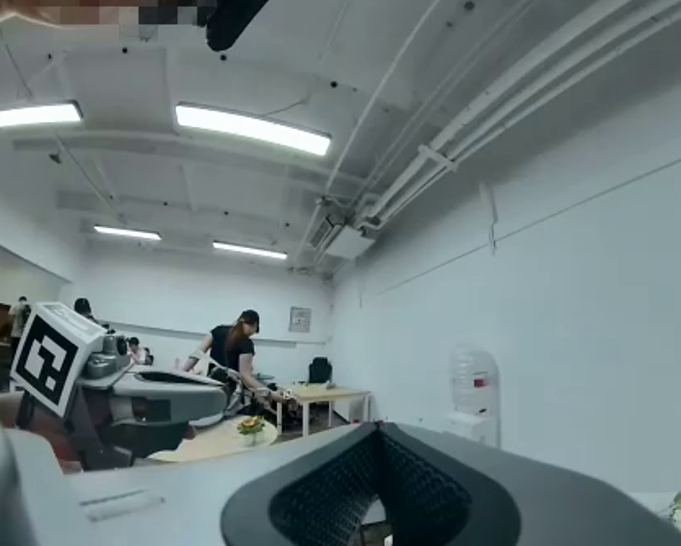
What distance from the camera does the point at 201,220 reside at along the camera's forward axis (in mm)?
4093

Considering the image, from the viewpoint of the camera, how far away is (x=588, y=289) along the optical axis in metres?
0.89

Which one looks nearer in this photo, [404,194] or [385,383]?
[404,194]

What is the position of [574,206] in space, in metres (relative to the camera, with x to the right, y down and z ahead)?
(1.317, -0.443, 1.038)

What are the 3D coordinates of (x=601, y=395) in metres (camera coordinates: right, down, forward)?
(1.254, 0.565, 0.692)

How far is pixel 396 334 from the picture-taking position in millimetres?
2738

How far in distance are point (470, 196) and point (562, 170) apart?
2.788 ft

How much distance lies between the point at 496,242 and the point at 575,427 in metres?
1.34

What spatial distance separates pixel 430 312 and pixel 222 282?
4.32 m

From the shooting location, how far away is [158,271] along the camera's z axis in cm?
465.9

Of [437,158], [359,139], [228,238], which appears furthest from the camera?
[228,238]

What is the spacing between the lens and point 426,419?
6.100 feet

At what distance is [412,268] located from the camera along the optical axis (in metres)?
2.65

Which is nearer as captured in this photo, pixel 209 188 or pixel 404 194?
pixel 404 194

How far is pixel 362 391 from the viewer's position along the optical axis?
3019 mm

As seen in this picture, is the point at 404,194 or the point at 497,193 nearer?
the point at 497,193

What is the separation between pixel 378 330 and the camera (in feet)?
10.48

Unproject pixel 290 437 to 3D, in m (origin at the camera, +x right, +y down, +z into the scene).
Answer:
(-0.762, 2.224, 2.972)

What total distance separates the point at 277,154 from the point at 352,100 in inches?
39.92

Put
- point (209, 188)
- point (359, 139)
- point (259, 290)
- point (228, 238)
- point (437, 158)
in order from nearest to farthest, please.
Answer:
1. point (437, 158)
2. point (359, 139)
3. point (209, 188)
4. point (228, 238)
5. point (259, 290)

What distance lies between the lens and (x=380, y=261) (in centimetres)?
349.0

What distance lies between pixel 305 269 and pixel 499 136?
455.9 cm

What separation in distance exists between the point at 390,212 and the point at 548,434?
229.7 cm
